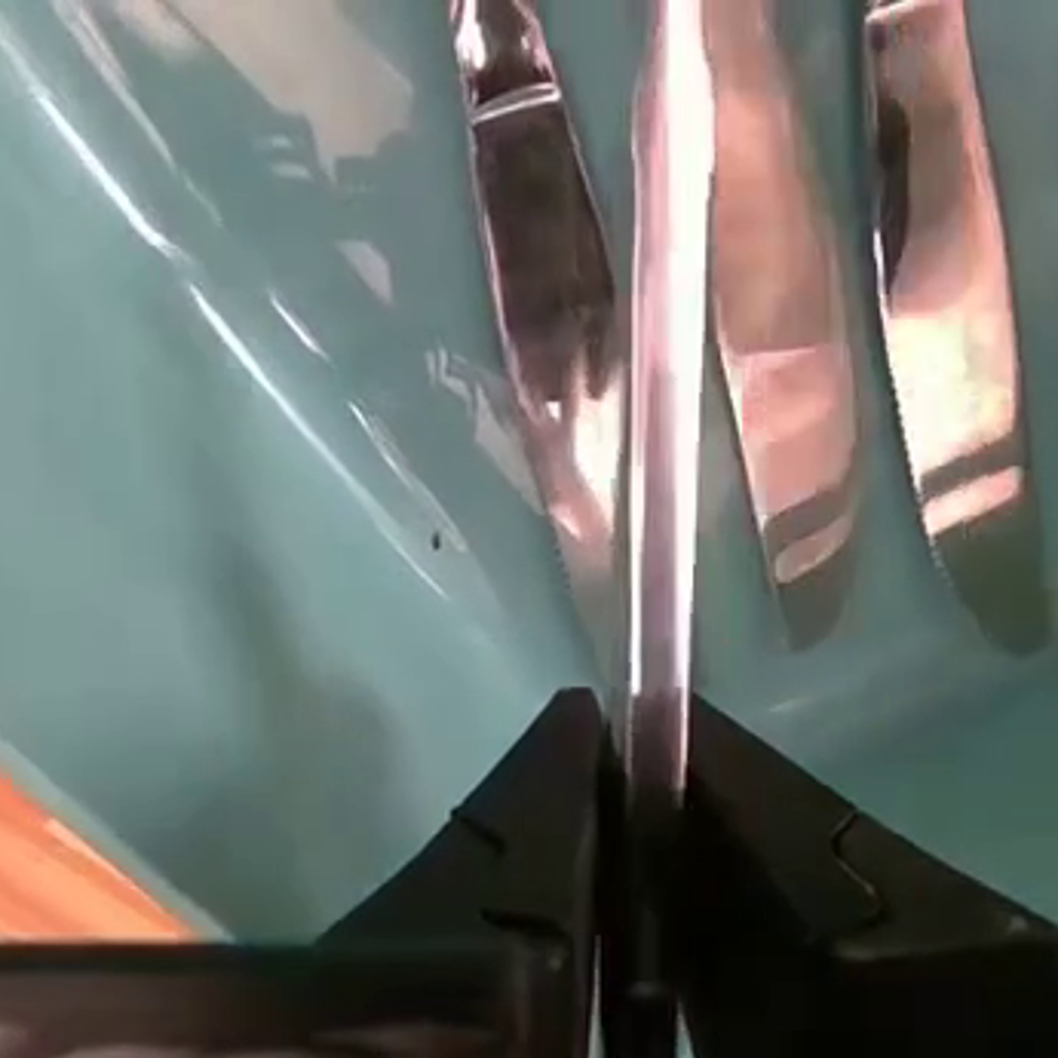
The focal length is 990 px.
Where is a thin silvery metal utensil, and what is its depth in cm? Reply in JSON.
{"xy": [939, 225], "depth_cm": 14.4}
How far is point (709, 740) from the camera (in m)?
0.089
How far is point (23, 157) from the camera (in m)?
0.135
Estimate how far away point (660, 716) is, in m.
0.093
